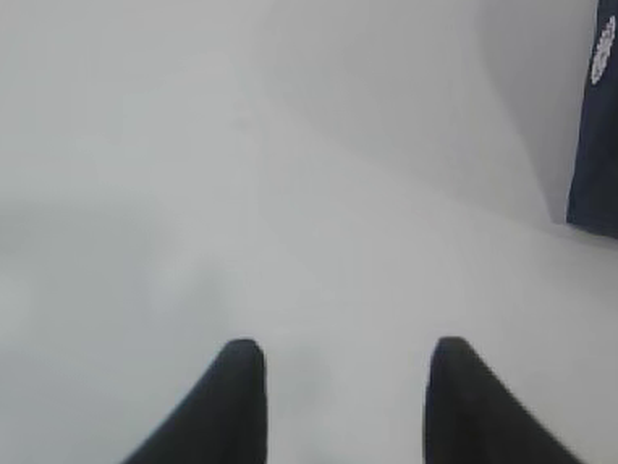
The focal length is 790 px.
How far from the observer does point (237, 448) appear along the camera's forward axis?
9.5cm

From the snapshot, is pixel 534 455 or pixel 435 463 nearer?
pixel 534 455

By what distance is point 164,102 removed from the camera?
485 millimetres

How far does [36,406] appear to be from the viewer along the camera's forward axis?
0.383 metres

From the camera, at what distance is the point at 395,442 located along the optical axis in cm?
36.2

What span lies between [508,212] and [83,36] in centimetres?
29.8

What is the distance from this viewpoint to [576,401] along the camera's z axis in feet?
1.203

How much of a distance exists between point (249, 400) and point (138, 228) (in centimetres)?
34.5

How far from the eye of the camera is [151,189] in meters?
0.449

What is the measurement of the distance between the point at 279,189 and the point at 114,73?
143 mm

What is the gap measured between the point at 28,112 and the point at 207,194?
0.133m

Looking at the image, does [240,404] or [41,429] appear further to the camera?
[41,429]

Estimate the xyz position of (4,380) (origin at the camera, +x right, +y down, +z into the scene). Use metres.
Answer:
(-0.145, 0.071, 0.392)

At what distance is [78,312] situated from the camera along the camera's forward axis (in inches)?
16.11

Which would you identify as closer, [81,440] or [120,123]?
[81,440]

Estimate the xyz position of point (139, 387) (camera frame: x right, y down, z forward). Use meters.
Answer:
(-0.080, 0.073, 0.385)

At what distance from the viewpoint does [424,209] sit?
0.430 m

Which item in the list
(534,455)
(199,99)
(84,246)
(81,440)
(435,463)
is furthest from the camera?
(199,99)

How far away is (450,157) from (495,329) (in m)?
0.108

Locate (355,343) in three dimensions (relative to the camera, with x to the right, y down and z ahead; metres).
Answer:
(0.022, 0.054, 0.389)

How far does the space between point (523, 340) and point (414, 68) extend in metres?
0.189

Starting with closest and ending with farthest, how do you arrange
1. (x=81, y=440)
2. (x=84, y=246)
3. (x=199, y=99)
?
(x=81, y=440) < (x=84, y=246) < (x=199, y=99)

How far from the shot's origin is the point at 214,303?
1.334 ft
